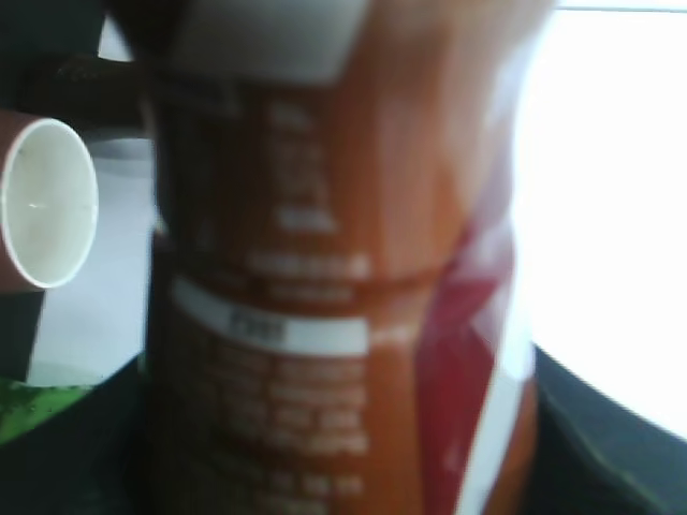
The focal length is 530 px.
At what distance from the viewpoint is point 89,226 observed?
30.2 cm

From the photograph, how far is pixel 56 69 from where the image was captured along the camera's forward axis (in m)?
0.356

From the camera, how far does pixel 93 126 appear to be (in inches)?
14.03

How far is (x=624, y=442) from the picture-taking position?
0.066 m

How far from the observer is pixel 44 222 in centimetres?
29.0

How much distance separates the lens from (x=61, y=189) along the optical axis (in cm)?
29.7

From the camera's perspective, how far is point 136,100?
1.142 ft

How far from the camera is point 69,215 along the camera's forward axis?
298mm

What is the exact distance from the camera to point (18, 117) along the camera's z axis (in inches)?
10.19

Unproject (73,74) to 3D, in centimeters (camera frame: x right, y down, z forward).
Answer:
(-18.1, -10.9, 35.4)

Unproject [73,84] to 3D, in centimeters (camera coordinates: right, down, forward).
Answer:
(-18.0, -10.2, 35.1)
